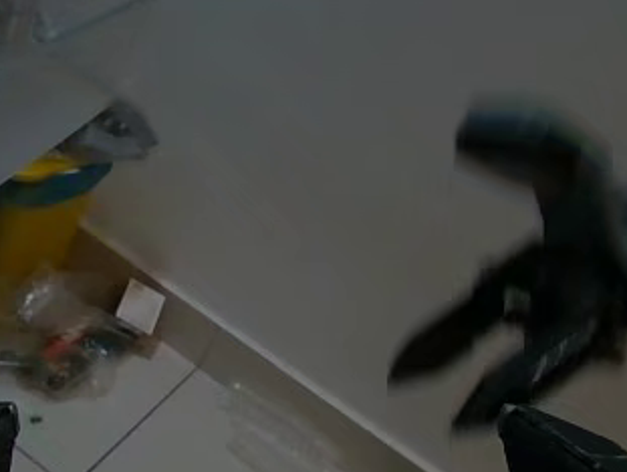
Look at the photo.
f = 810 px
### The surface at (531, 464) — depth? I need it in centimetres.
10.7 centimetres, roughly.

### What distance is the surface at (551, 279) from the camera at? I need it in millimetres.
It's about 405 millimetres away.

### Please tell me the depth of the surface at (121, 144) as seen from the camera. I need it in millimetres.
I'd say 1054 millimetres.

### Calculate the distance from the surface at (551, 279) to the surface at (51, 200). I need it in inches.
That's roughly 30.3 inches.

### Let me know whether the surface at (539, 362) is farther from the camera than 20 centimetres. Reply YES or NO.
YES

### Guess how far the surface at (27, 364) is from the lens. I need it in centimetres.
Looks like 107.6 centimetres.

